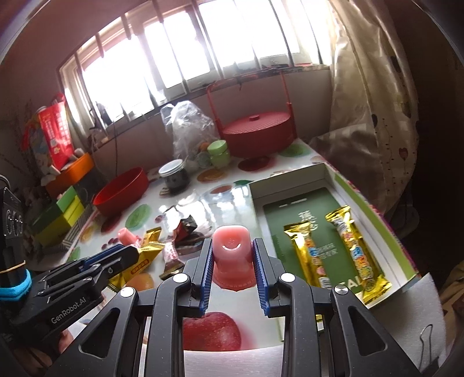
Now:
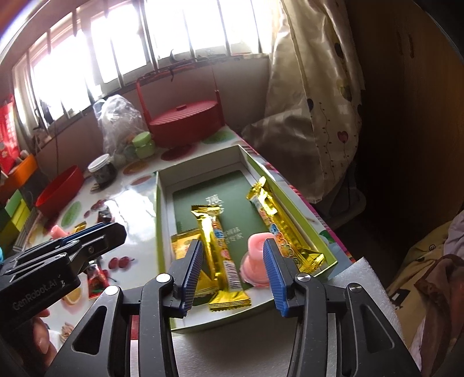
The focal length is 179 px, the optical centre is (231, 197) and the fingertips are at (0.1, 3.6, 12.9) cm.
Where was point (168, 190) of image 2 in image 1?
[257, 203]
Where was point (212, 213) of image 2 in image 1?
[305, 231]
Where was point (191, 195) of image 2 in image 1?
[283, 209]
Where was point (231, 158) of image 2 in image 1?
[317, 175]
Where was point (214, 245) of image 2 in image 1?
[310, 264]
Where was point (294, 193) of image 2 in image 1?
[376, 214]
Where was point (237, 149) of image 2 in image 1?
[323, 167]
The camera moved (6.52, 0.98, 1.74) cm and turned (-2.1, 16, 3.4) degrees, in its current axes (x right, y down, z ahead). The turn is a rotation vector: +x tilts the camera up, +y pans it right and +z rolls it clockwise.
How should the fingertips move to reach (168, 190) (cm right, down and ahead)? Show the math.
Match in image 1: (257, 203)
Lens distortion: too large to triangulate
Depth ≈ 28.9 cm
Right of the camera ≈ -10.8 cm
Down from the camera ≈ -1.1 cm
Offset = (right, down, depth) - fingertips = (-10.8, -1.1, 28.9) - (0.1, 3.6, 12.9) = (-10.9, -4.7, 16.0) cm
Would closing now pinch that exact spot? no
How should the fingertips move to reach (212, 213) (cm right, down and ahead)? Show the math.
Match in image 1: (305, 231)
Lens distortion: too large to triangulate
Depth ≈ 21.3 cm
Right of the camera = (x - centre x) × depth / focal length = (212 - 231) × 21.3 / 179 = -2.3 cm
Down from the camera = (y - centre y) × depth / focal length = (213 - 197) × 21.3 / 179 = 1.9 cm
Offset = (right, down, depth) - fingertips = (-2.3, 1.9, 21.3) - (0.1, 3.6, 12.9) = (-2.4, -1.7, 8.4) cm
Would closing now pinch that exact spot? no
